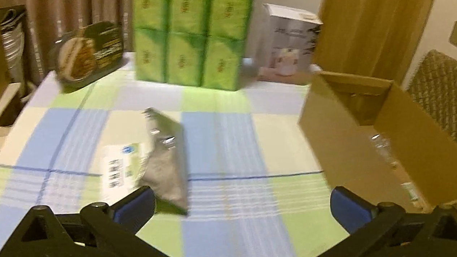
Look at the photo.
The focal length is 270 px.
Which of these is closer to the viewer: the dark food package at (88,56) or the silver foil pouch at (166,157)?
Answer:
the silver foil pouch
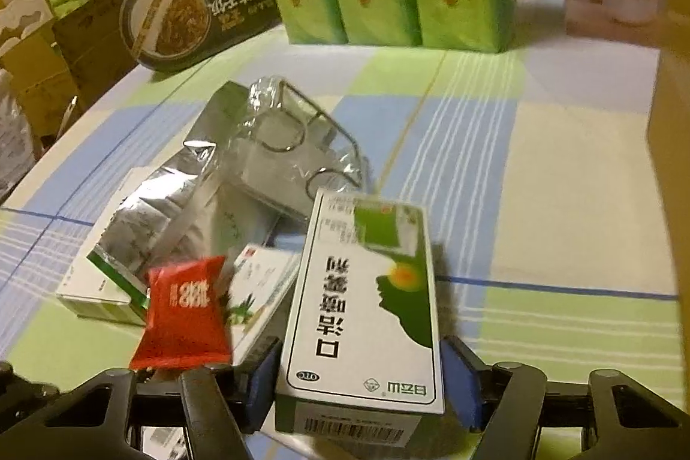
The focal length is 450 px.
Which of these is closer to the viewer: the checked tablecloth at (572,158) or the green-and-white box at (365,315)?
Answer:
the green-and-white box
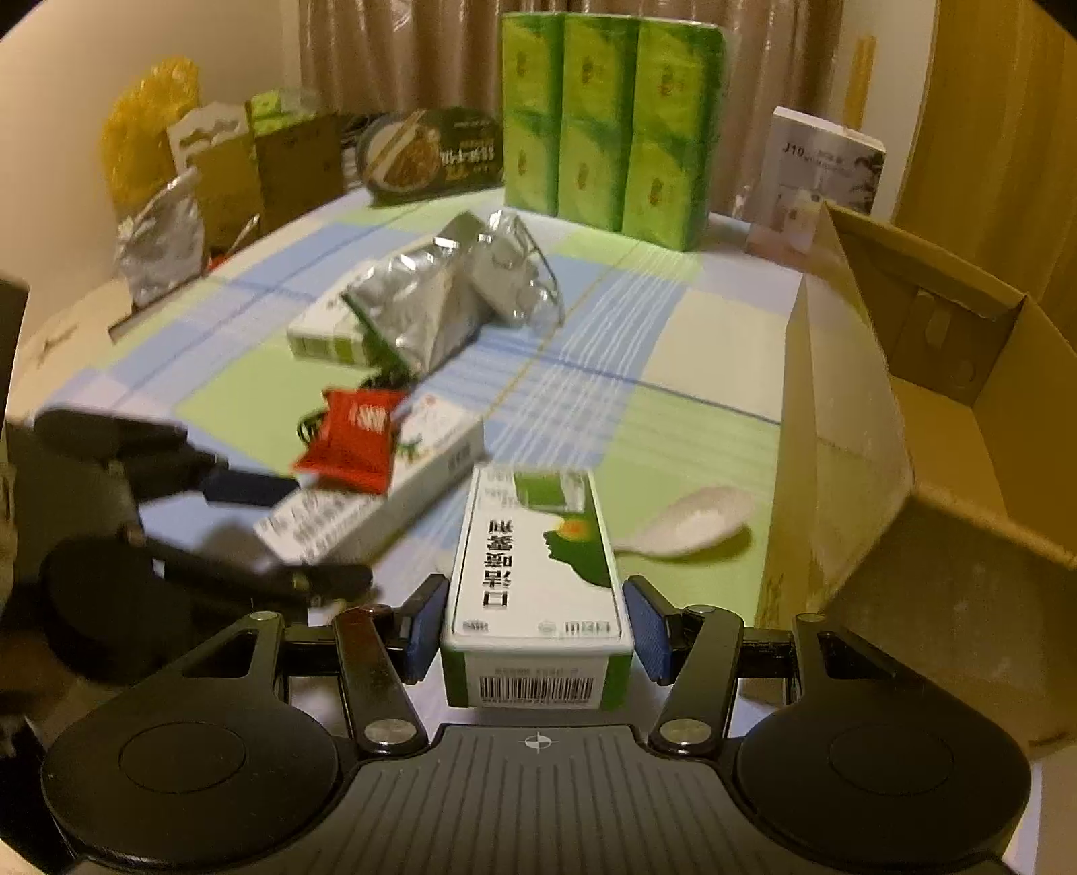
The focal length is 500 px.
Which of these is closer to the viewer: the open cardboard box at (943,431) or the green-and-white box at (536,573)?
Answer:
the green-and-white box
